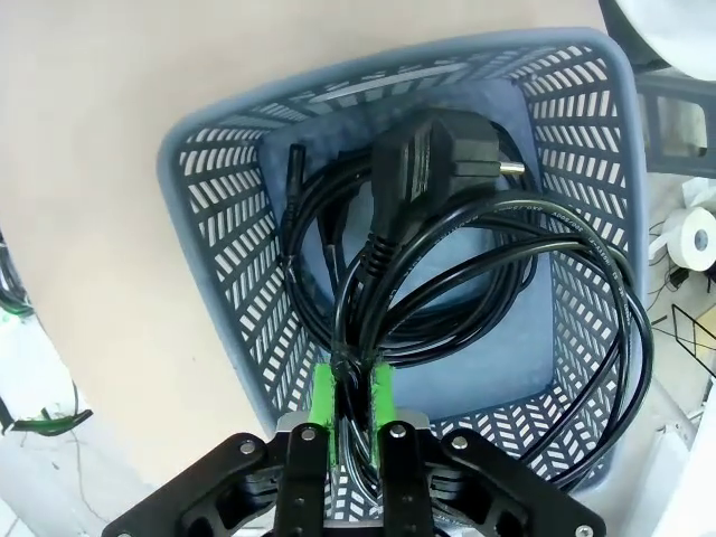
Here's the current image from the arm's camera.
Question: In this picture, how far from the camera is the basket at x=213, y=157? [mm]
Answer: 202 mm

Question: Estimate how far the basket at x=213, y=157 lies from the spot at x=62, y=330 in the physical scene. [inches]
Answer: 12.0 in

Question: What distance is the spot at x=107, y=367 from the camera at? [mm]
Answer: 361 mm

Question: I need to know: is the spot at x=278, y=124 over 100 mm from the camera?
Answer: yes

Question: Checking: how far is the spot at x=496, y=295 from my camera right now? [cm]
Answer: 27.7 cm

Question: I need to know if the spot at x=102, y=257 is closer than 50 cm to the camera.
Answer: yes

